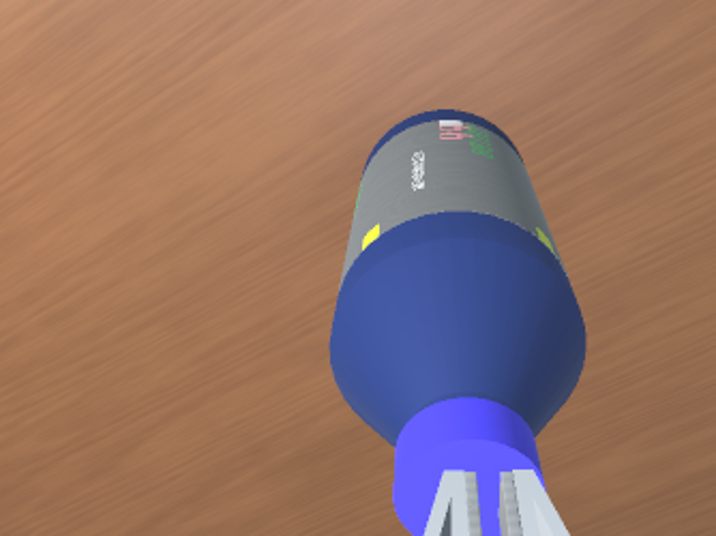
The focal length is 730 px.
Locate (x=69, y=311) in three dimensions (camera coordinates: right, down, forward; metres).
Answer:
(-0.126, 0.020, 0.329)

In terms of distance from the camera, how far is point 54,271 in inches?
12.59

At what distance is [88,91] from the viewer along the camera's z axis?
0.28m

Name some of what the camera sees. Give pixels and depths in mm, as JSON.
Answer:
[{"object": "bottle", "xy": [453, 311], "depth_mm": 160}]

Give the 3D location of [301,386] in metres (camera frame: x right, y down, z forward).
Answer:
(-0.026, 0.056, 0.338)

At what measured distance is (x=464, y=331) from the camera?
0.16 metres

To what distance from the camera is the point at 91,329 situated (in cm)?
33.2

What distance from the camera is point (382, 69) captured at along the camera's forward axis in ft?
0.89

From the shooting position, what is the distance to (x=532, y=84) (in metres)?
0.27

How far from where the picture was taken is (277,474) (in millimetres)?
363

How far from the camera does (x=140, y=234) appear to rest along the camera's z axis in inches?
12.17

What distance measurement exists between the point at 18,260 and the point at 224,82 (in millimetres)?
121
